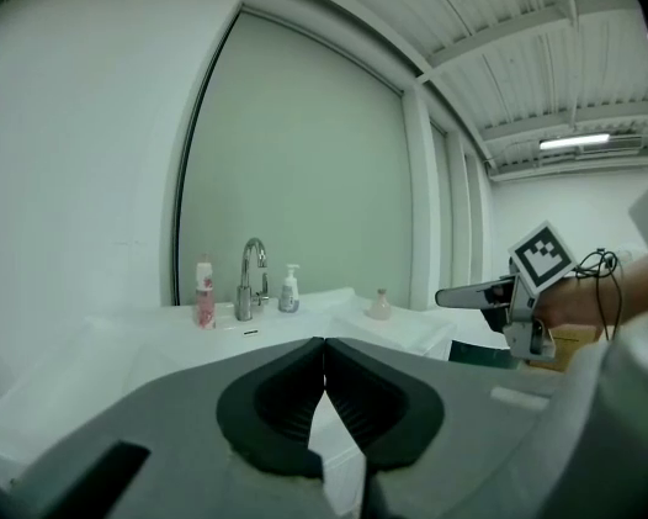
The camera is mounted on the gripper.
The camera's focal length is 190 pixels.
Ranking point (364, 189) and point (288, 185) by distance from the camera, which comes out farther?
Point (364, 189)
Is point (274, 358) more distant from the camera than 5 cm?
Yes
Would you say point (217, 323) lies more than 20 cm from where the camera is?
Yes
